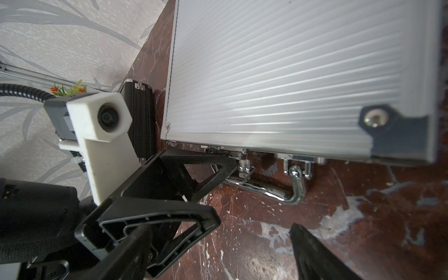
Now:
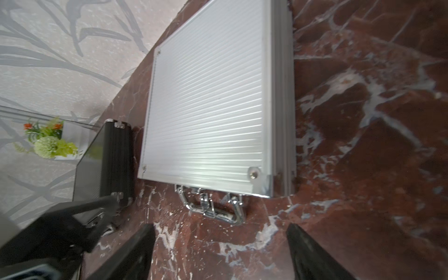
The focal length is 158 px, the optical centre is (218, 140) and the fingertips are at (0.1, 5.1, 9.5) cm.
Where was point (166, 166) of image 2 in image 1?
[198, 123]
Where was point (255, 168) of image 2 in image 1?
[378, 108]
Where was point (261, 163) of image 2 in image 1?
[399, 97]
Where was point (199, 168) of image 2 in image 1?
[248, 121]
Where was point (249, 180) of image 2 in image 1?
[364, 130]
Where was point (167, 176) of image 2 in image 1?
[200, 135]
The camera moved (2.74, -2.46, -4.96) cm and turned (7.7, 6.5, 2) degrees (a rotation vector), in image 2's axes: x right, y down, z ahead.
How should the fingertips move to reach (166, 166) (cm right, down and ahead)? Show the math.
Match in image 1: (198, 123)
Lens distortion: small, but non-square pixels can throw off triangulation
Depth by eye: about 19.4 cm
Right of the camera: about -6.4 cm
Down from the camera: about 2.9 cm
Offset = (right, down, depth) - fingertips = (-6.4, 2.9, 19.4) - (0.1, 5.1, 9.5) = (-6.5, -2.2, 9.9) cm
Between the fingers? no
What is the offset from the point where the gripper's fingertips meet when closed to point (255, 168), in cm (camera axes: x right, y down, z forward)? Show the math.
Match in image 1: (378, 108)
Lens distortion: small
Without the rotation = (378, 108) rotated by (-7.7, -6.5, -2) degrees = (342, 127)
Disparity in x = 342 - 255 = 87 px
Pixels from centre = 342 - 218 = 124 px
Depth = (focal length * move right - pixels from centre * move ahead) / disparity = (158 * 2.74 - 124 * (-4.96)) / 87 = (432.92 - (-615.04)) / 87 = 1047.96 / 87 = 12.0 cm
Right of the camera = (x - centre x) * depth / focal length = (255 - 218) * 12.0 / 158 = 2.8 cm
Down from the camera = (y - centre y) * depth / focal length = (168 - 140) * 12.0 / 158 = 2.1 cm
Offset = (right, down, depth) - fingertips = (2.8, 2.1, 12.0) - (0.1, 5.1, 9.5) = (2.7, -3.0, 2.5) cm
Between the fingers? no
